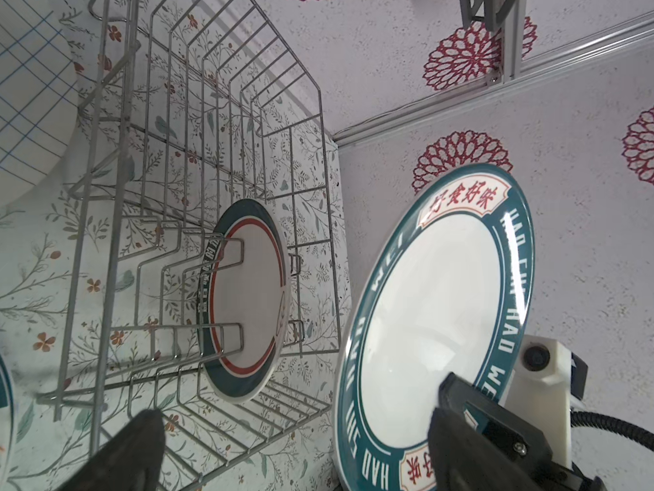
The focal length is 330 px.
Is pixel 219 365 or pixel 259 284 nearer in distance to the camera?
pixel 259 284

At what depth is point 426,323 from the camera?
0.206 m

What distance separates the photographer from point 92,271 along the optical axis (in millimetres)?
276

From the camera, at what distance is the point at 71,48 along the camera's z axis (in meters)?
0.287

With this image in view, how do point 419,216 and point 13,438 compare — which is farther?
point 13,438

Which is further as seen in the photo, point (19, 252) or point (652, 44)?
point (652, 44)

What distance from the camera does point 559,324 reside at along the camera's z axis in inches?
26.25

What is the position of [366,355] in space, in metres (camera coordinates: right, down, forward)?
(0.018, 0.049, 0.160)

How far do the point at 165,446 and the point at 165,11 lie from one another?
490mm

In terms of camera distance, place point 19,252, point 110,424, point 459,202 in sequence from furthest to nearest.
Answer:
point 110,424, point 19,252, point 459,202

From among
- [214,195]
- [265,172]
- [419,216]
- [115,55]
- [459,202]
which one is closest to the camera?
[419,216]

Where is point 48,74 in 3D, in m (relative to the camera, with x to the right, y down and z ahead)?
(-0.241, -0.138, 0.258)

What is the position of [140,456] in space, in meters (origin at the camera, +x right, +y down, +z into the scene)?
(-0.043, 0.045, 0.071)

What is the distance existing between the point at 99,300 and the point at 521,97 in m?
0.862

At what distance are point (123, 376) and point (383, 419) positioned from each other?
0.244 m

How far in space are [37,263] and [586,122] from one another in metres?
0.899

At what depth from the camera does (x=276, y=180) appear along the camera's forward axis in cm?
57.6

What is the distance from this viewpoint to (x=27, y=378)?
0.223 m

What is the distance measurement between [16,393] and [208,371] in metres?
0.154

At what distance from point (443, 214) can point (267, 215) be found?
0.539 feet

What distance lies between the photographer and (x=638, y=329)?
2.024ft

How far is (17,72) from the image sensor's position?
240 mm

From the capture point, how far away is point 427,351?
212 mm
